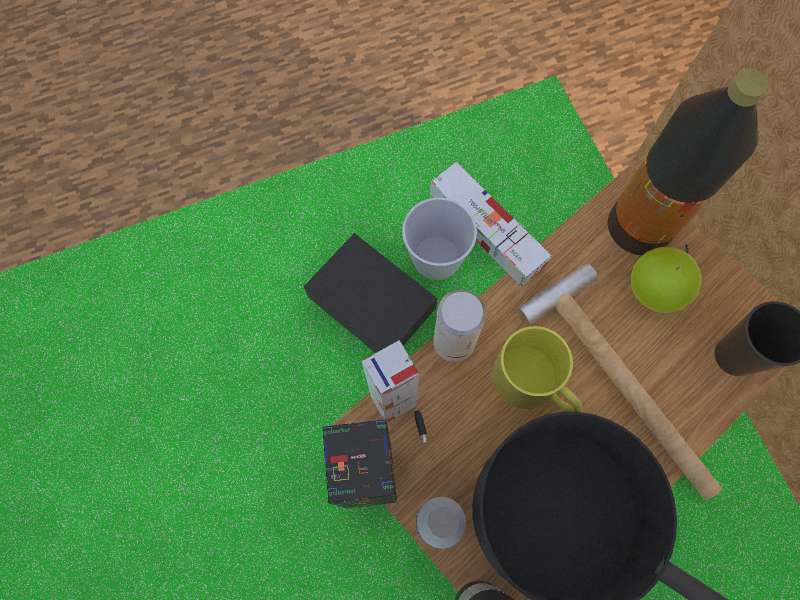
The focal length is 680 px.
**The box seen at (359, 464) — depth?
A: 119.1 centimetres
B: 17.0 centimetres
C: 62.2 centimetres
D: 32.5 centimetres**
C

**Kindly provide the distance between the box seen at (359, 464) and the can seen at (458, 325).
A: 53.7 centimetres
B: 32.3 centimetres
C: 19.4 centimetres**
C

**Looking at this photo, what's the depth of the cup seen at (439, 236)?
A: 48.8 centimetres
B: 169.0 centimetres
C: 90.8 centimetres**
C

